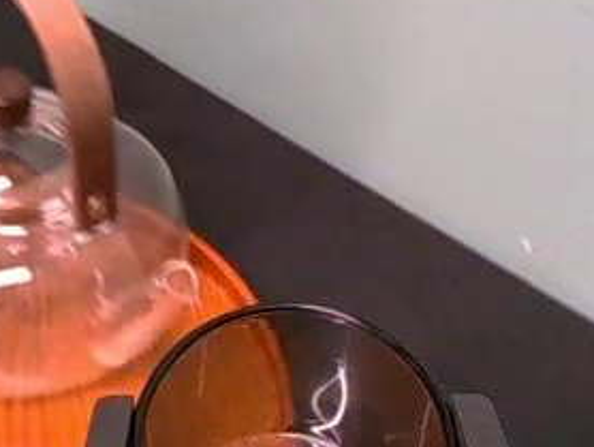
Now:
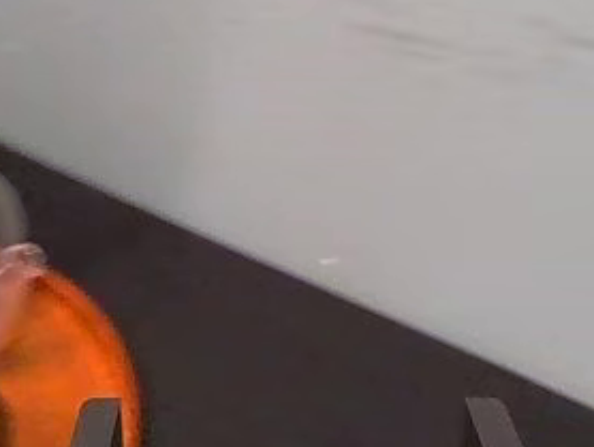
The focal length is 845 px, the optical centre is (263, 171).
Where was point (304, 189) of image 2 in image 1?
[503, 164]
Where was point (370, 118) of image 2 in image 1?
out of view
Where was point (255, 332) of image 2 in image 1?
[433, 332]
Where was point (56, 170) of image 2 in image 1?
[220, 100]
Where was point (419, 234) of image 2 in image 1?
out of view
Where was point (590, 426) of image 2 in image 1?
out of view
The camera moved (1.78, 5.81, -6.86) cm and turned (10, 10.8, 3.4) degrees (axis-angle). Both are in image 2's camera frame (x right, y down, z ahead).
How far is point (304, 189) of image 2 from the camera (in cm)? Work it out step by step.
Match in image 1: (503, 164)
Lens distortion: small
Corrected for the turn = (503, 164) rotated by (-10, -10.8, -3.4) degrees = (343, 301)
Shift in y = 301 − 189 = 112 px
Pixels from centre = 301 − 171 = 130 px
Depth = (focal length × move down − pixels from centre × move ahead) ÷ shift = (845 × 5.81 − 130 × (-6.86)) ÷ 112 = (4909.45 − (-891.8)) ÷ 112 = 5801.25 ÷ 112 = 51.8 cm
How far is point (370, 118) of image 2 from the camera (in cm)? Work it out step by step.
Match in image 1: out of view, so can't triangulate
Depth by eye ≈ 47.4 cm
